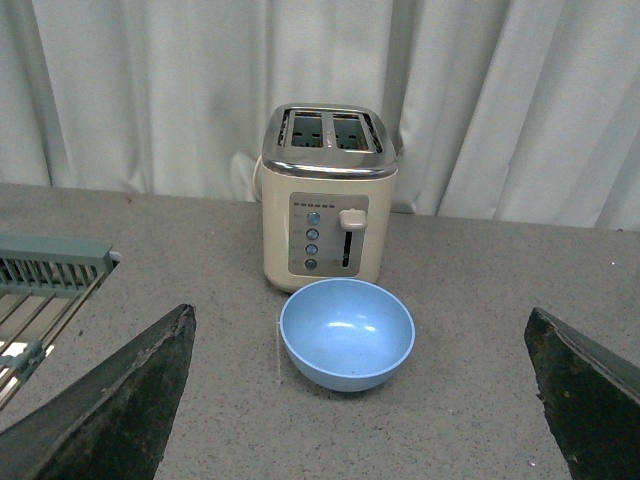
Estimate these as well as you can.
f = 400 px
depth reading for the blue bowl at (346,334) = 45.4 centimetres
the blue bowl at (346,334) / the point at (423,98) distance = 36.1 centimetres
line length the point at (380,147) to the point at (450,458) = 32.9 centimetres
